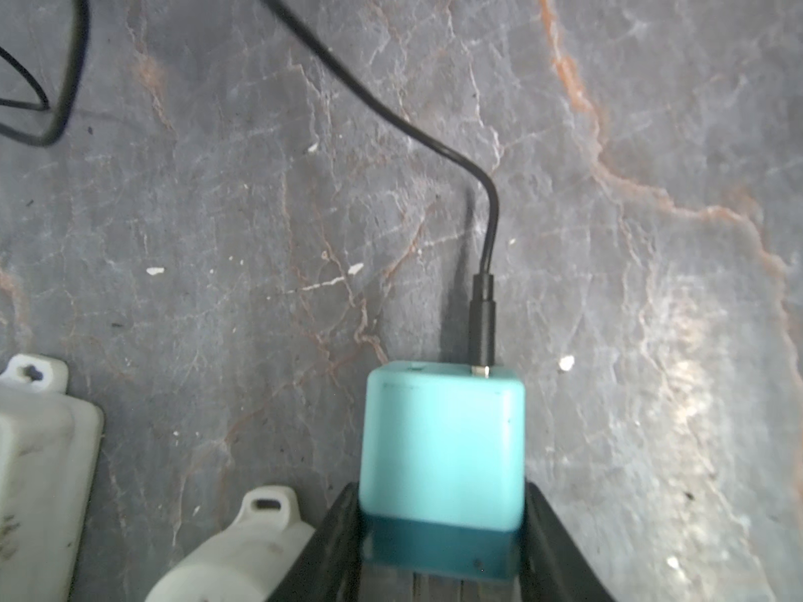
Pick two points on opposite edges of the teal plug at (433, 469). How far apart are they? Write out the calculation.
Actual size ≈ 3.9 cm
Edges: (361, 465), (524, 475)
Apparent size = sqrt((524 - 361)^2 + (475 - 465)^2) = 163 px
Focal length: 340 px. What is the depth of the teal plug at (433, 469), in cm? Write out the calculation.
Distance from the camera = focal length * actual size / apparent size = 340 * 3.9 / 163 = 8.1 cm
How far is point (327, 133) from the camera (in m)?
0.128
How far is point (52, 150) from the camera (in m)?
0.157
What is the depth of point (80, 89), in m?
0.157
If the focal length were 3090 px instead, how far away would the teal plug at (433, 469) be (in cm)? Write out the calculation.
Distance from the camera = focal length * actual size / apparent size = 3090 * 3.9 / 163 = 73.9 cm
